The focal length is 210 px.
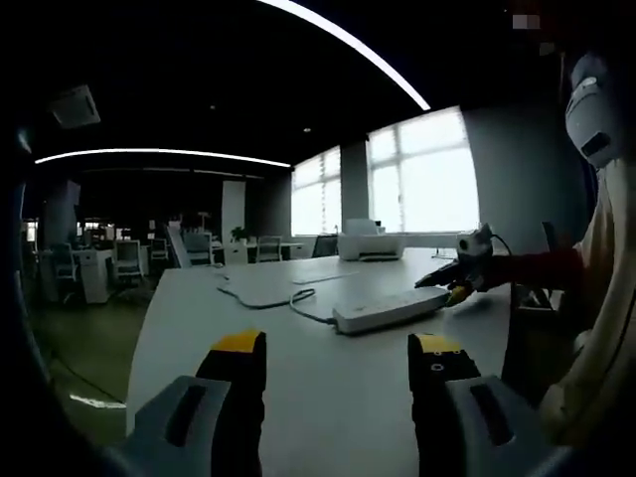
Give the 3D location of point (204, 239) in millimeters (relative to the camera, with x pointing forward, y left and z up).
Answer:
(2613, 1843, -9)

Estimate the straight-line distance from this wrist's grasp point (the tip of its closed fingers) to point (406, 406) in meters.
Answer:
0.119

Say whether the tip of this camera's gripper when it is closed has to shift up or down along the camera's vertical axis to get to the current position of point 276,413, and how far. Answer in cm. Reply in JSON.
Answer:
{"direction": "down", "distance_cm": 9.9}

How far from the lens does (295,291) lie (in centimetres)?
56.4

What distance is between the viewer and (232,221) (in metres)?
5.240

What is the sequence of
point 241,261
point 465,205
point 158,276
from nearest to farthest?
point 465,205 < point 241,261 < point 158,276

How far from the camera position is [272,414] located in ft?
0.413

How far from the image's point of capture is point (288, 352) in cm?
24.3

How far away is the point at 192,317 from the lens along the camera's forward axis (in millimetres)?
317

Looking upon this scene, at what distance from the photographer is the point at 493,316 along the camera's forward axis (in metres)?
0.279

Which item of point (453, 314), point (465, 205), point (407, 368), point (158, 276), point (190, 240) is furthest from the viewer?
point (158, 276)

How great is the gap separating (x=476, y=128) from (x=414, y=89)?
966 mm

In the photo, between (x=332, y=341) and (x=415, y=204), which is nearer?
(x=332, y=341)

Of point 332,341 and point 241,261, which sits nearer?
point 332,341

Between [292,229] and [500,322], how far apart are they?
4806 mm

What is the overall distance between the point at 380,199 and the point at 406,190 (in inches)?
19.06

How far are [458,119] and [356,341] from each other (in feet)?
9.955

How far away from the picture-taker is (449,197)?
2.344 metres

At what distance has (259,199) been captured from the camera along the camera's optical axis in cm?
600.1

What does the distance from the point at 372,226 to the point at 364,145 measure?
229.9 centimetres

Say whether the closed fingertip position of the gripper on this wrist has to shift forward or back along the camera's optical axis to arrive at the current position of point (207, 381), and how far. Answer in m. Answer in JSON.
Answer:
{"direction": "back", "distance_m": 0.057}

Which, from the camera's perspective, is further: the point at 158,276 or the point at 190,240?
the point at 158,276

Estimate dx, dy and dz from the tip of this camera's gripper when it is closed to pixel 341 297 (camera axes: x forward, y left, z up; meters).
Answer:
(0.383, -0.025, -0.094)

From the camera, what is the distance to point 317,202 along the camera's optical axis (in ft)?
13.901

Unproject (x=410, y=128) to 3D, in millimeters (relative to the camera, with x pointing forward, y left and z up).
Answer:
(2666, -1177, 1657)

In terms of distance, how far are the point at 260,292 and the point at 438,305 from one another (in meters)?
0.445

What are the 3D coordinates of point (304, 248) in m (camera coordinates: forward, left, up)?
(4.007, 0.532, -0.183)
